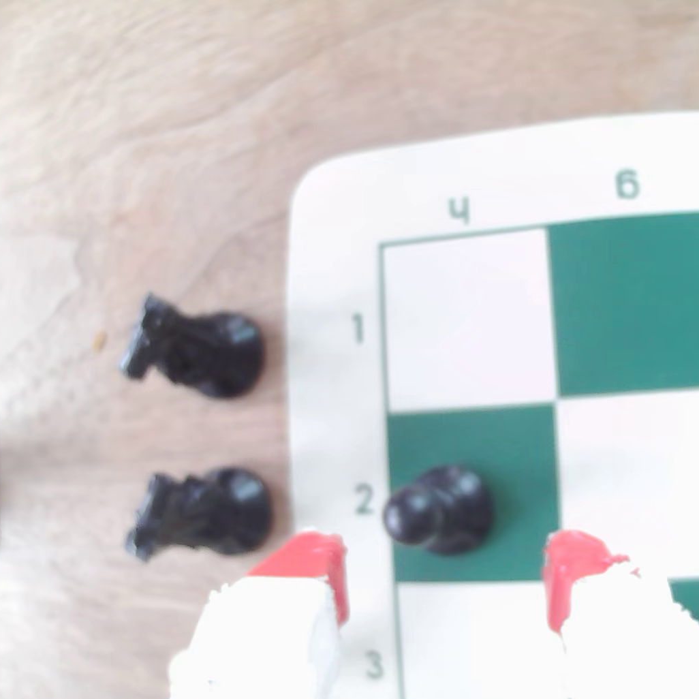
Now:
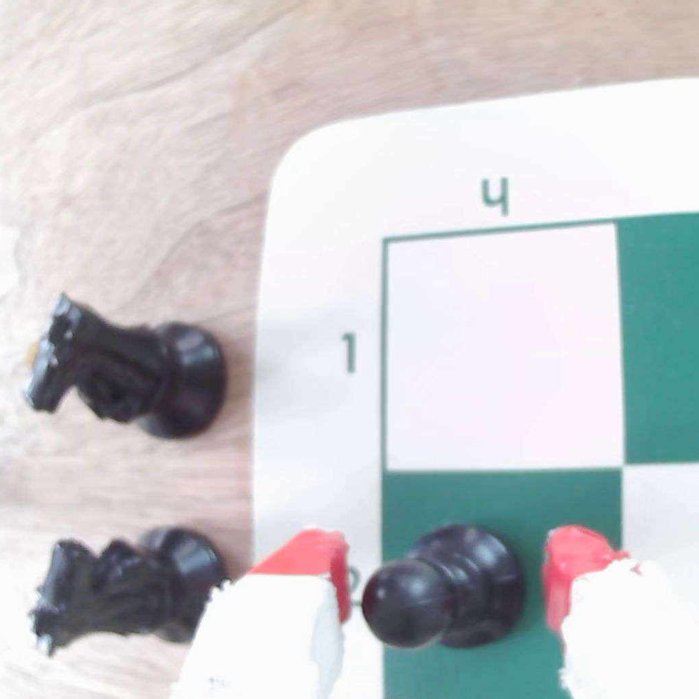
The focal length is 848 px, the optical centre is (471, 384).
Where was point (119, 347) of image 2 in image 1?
[191, 330]
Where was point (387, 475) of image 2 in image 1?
[390, 416]
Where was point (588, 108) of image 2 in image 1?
[525, 143]
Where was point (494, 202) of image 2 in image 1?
[459, 215]
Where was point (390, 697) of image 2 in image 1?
[398, 581]
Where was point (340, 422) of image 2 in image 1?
[354, 378]
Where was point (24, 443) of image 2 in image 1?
[94, 414]
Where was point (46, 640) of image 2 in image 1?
[142, 551]
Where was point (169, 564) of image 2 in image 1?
[229, 492]
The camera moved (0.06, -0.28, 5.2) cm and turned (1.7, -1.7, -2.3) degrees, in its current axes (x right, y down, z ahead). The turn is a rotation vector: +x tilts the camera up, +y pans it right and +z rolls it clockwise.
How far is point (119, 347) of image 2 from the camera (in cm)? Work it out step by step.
Same point in image 1: (191, 330)
Lens distortion: too large to triangulate
Estimated depth ≈ 12.1 cm
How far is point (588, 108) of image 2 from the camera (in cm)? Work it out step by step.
Same point in image 1: (525, 143)
Lens distortion: too large to triangulate
Estimated depth ≈ 12.8 cm
